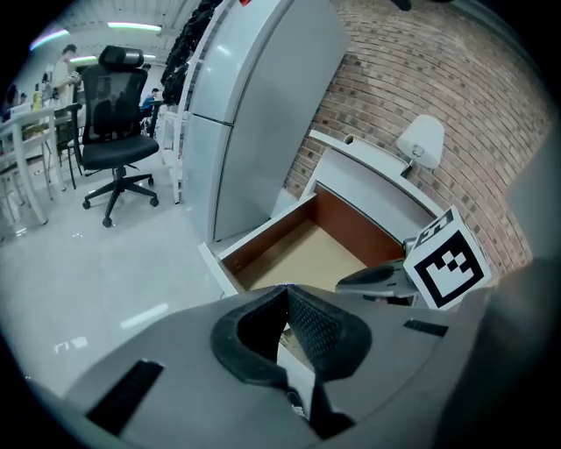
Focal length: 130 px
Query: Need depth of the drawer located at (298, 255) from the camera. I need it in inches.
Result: 13.1
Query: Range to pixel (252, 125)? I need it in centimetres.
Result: 47.4
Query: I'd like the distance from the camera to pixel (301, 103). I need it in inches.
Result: 21.5
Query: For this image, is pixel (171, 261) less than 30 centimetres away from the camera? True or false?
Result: False
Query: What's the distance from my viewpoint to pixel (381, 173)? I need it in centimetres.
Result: 17.5
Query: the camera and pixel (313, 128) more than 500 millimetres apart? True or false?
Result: True
